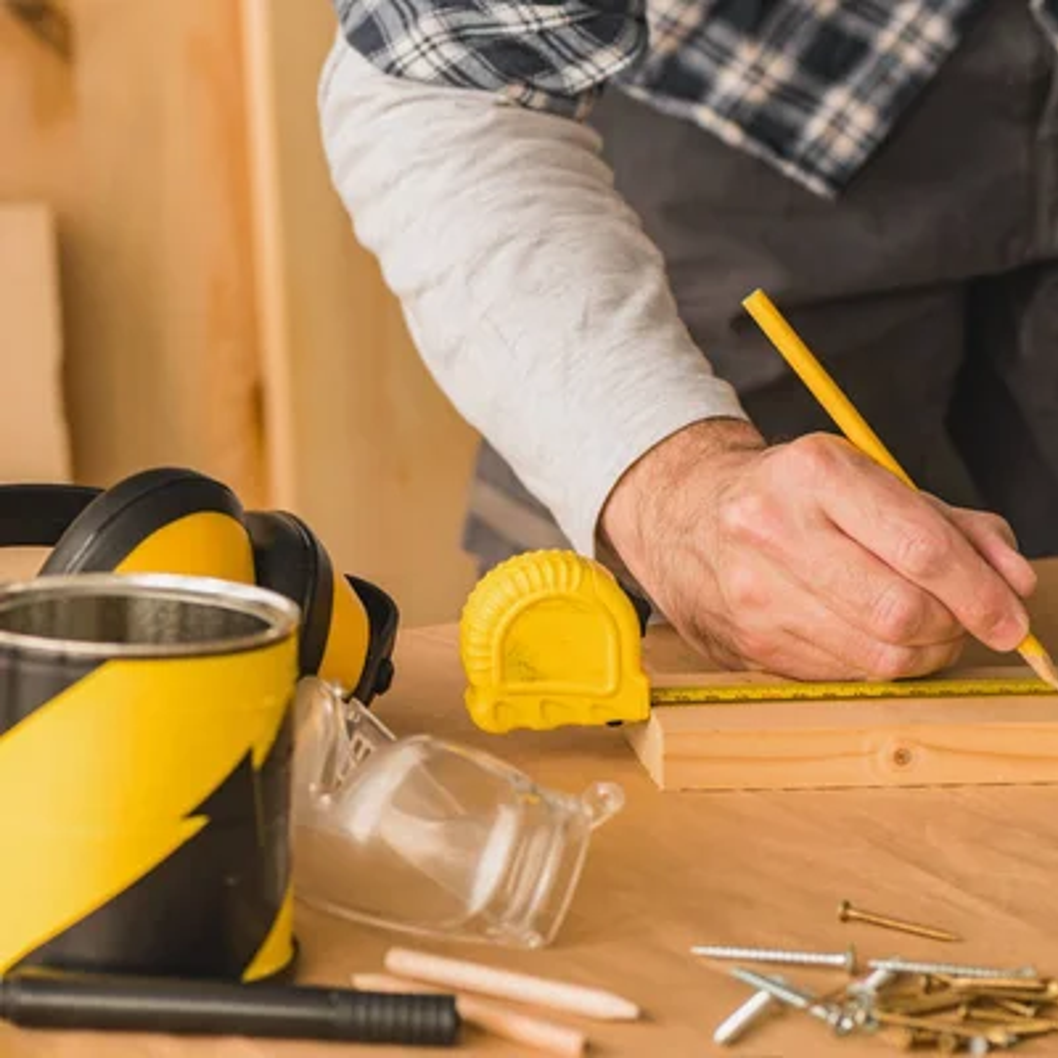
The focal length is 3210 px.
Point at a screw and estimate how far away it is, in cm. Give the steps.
Location: (948, 969)
Edges: (866, 964), (1035, 974)
Size in pixels = √((1035 - 866)² + (974 - 964)²) = 169 px
Actual size ≈ 4.7 cm
Distance = focal length × actual size / size in pixels = 3210 × 4.7 / 169 = 89.3 cm
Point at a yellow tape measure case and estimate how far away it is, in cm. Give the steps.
Location: (551, 646)
Edges: (464, 604), (649, 691)
Size in pixels = √((649 - 464)² + (691 - 604)²) = 204 px
Actual size ≈ 6.7 cm
Distance = focal length × actual size / size in pixels = 3210 × 6.7 / 204 = 105.4 cm
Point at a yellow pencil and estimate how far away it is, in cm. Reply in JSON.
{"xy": [860, 435], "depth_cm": 114.6}
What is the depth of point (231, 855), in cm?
84.4
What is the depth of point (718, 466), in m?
1.16
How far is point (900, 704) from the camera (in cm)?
107.9
